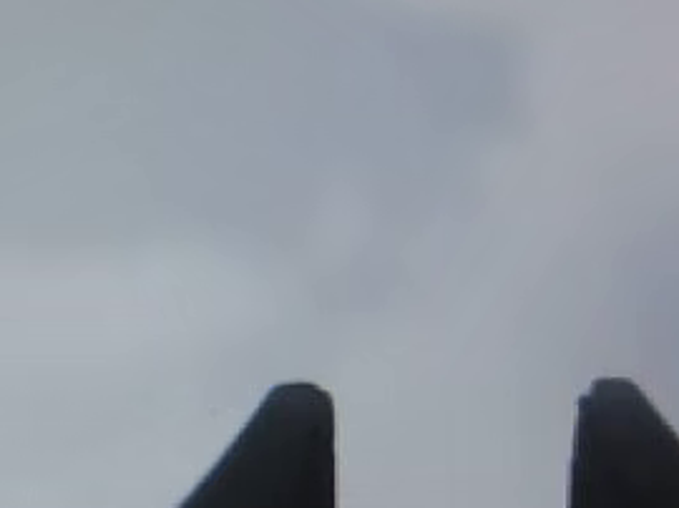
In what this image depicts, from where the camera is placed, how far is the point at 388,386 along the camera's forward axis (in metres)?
0.24

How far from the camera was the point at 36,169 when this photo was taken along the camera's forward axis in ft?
0.77

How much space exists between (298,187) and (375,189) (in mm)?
15

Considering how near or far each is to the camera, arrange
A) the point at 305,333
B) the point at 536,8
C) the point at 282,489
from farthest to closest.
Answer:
the point at 305,333 → the point at 536,8 → the point at 282,489

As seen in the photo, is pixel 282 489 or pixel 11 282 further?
pixel 11 282

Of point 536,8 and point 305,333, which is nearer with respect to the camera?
point 536,8

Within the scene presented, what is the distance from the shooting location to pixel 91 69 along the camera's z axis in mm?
229

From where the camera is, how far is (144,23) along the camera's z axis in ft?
0.74

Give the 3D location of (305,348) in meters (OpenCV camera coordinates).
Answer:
(-0.006, 0.018, 0.240)

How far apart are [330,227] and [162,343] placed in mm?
40

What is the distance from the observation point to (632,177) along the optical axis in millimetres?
223

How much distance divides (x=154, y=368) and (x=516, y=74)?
90 mm

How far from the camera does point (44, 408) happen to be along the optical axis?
0.25 meters

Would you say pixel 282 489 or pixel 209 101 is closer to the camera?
pixel 282 489

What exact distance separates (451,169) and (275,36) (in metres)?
0.04

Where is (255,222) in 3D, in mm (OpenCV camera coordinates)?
(-16, -6, 234)

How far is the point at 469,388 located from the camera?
9.39 inches

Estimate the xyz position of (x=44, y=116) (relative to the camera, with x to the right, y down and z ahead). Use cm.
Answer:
(-5.4, -2.6, 23.3)

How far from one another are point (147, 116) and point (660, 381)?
0.355 ft

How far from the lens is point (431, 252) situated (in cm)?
23.2

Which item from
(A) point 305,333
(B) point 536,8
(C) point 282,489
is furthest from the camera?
(A) point 305,333

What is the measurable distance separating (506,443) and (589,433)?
13.4cm

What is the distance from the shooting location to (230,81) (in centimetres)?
22.7
